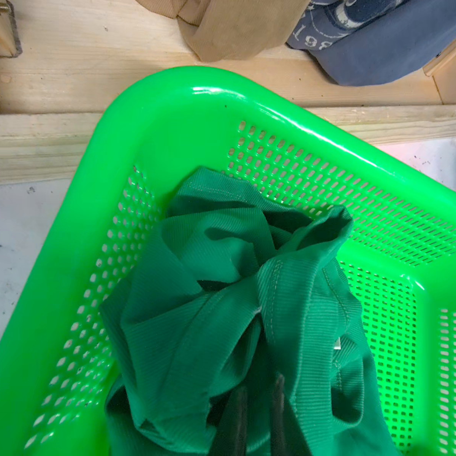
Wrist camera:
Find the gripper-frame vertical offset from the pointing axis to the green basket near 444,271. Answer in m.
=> Shift 0.060 m down.
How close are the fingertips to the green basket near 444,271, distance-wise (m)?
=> 0.271 m away.
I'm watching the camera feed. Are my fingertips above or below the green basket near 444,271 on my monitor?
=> The fingertips appear below the green basket near 444,271 in the photo.
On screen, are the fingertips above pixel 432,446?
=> Yes.
